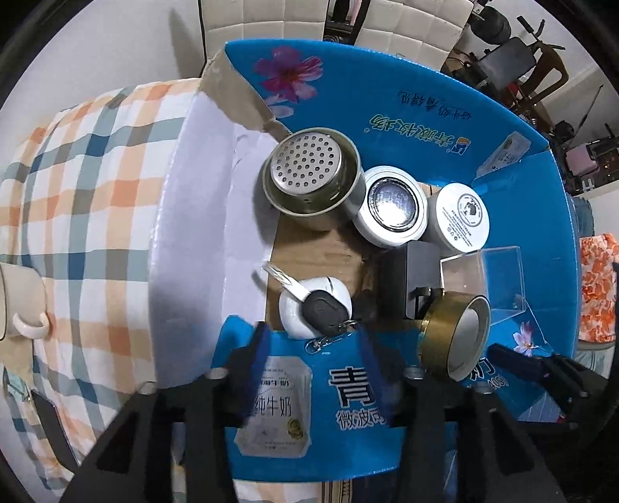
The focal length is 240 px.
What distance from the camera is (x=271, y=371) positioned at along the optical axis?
0.472ft

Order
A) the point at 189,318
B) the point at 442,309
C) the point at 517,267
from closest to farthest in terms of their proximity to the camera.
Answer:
the point at 189,318 → the point at 442,309 → the point at 517,267

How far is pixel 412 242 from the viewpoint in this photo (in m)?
0.162

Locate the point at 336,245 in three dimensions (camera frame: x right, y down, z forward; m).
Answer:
(0.023, -0.005, 0.202)

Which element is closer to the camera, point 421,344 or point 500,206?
point 421,344

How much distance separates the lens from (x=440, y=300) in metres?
0.142

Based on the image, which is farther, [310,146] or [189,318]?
[310,146]

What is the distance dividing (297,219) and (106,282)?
7.53 inches

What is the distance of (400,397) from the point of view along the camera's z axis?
0.069 metres

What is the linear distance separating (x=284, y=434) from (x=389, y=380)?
69 mm

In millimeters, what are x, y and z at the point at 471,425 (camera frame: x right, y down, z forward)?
(53, 56, 50)

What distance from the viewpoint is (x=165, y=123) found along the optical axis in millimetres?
198

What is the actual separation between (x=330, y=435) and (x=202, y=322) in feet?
0.312

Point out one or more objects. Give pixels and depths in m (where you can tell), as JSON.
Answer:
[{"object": "black charger", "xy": [410, 280], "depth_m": 0.154}, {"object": "mug", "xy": [15, 303]}, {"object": "black-headed key", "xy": [323, 310], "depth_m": 0.163}, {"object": "tin", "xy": [455, 339], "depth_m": 0.130}, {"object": "perforated steel cup", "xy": [311, 173], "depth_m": 0.142}, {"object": "checked cloth", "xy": [95, 173]}]

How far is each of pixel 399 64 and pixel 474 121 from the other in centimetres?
8.8

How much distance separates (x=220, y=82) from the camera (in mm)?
113

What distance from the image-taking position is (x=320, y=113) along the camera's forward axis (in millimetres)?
162

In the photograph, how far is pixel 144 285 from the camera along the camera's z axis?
0.577ft
